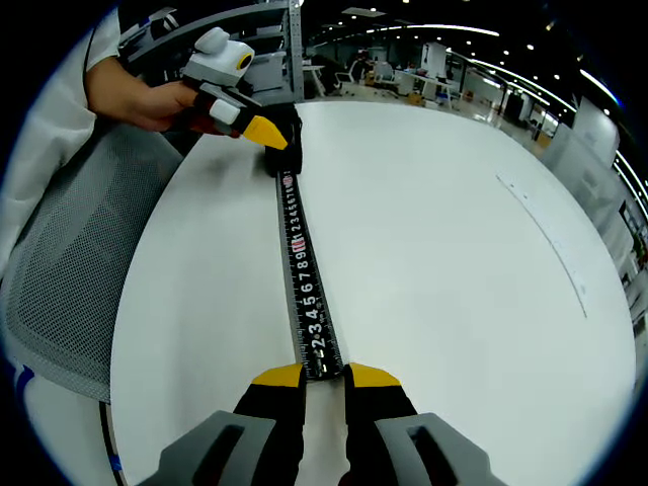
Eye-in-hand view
What distance is pixel x=429, y=356 from the camera at?
Depth: 12.7 cm.
camera to pixel x=372, y=177 distance pls
It's 24.1 cm away.
Camera-to-pixel x=340, y=287 range?
Pixel x=340, y=287 sits about 16.0 cm away.
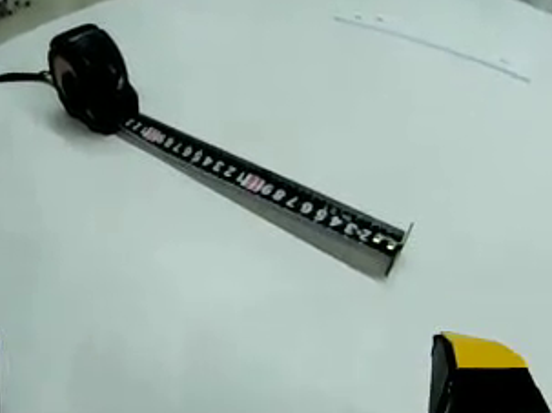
What distance is pixel x=436, y=139 from the camera at?
Depth: 29.3 cm.
camera to pixel x=239, y=224 distance pls
It's 23.0 cm away.
Camera-to-pixel x=392, y=70 range?
Pixel x=392, y=70 sits about 37.3 cm away.
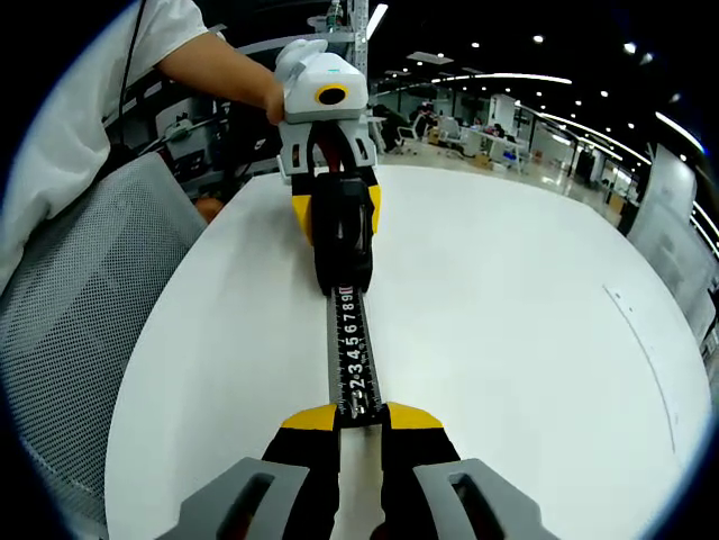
What distance is pixel x=511, y=266 from the camera at?
Depth: 22.3 cm.
camera to pixel x=175, y=380 distance pls
It's 12.2 cm away.
Camera-to-pixel x=255, y=363 range?
Pixel x=255, y=363 sits about 14.1 cm away.
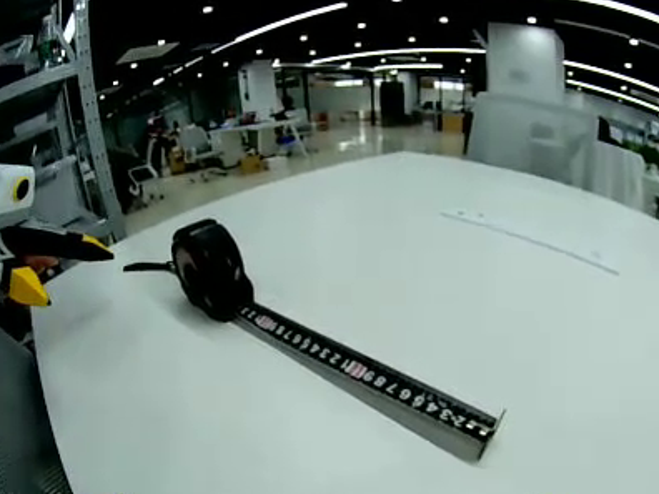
What distance is pixel x=531, y=473 from the camera at?
Depth: 14.4 cm.
camera to pixel x=500, y=98 distance pls
It's 107.0 cm away.
Camera-to-pixel x=215, y=52 range?
Pixel x=215, y=52 sits about 550.6 cm away.
